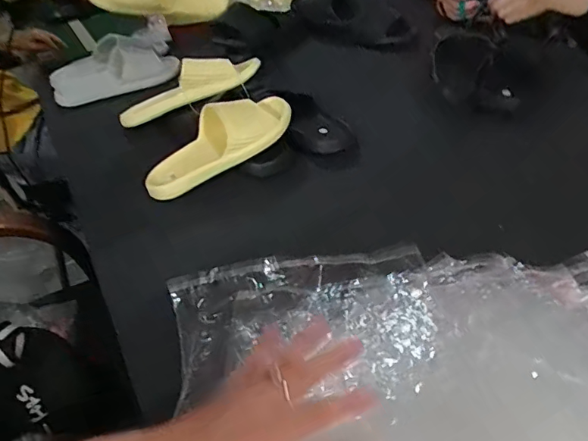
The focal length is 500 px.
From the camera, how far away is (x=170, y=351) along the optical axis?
654 mm

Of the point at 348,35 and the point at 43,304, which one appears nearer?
the point at 43,304

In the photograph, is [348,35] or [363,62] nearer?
[363,62]

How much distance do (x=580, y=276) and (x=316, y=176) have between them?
42.3 cm

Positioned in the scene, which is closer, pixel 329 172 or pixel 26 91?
pixel 329 172

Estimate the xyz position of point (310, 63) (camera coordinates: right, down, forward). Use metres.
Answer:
(0.038, -0.366, 1.154)

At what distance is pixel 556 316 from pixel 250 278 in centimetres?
30.3

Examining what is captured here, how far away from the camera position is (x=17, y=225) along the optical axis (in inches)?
39.54

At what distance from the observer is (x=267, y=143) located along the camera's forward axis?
747 millimetres

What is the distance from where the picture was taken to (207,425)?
33.6 cm

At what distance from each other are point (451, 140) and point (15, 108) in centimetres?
110.2

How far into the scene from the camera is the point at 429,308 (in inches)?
19.46

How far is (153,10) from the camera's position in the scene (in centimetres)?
95.8

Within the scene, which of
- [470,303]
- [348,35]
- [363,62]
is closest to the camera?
[470,303]

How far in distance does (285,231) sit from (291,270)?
338 mm

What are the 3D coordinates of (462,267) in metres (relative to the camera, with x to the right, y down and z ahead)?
(0.179, 0.050, 0.527)

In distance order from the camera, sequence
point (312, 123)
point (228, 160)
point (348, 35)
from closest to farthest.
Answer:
point (228, 160), point (312, 123), point (348, 35)

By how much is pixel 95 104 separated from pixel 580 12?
3.110 ft

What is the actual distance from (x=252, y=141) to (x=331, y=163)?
0.461ft

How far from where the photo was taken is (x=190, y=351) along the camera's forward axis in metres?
0.49

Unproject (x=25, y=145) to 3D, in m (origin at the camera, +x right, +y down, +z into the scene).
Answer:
(-0.662, -0.184, 1.221)

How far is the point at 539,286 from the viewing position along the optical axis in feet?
1.65

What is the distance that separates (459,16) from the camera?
40.71 inches
